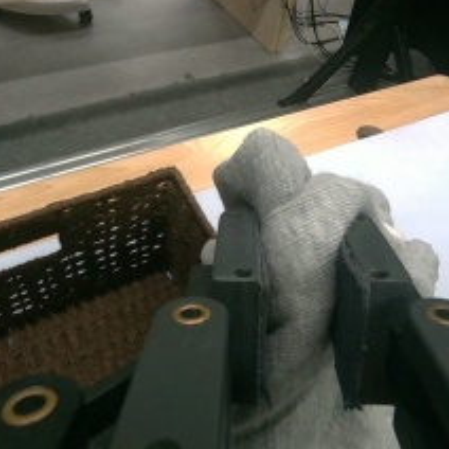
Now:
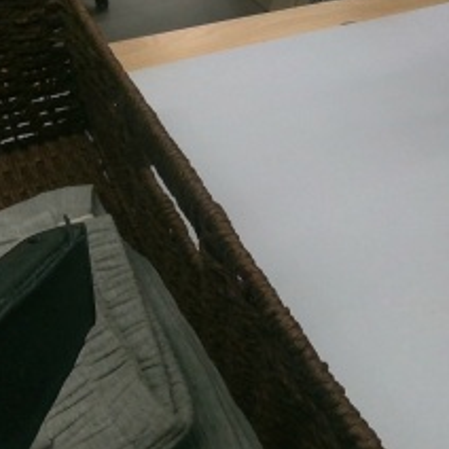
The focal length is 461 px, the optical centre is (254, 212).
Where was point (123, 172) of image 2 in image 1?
hidden
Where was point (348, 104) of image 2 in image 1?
hidden
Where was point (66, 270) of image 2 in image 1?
on the gripper
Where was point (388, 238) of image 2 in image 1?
hidden
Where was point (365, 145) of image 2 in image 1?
hidden
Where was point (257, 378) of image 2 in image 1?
out of view
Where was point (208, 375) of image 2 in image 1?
out of view
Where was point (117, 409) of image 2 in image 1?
out of view
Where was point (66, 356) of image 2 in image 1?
on the gripper
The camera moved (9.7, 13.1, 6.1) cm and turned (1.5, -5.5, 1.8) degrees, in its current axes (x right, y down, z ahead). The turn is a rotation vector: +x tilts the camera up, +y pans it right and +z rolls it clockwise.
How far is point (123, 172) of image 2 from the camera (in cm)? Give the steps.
In image 1: hidden, so can't triangulate
Depth ≈ 29.2 cm
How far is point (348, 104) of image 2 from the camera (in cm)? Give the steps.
In image 1: hidden, so can't triangulate
Depth ≈ 43.2 cm
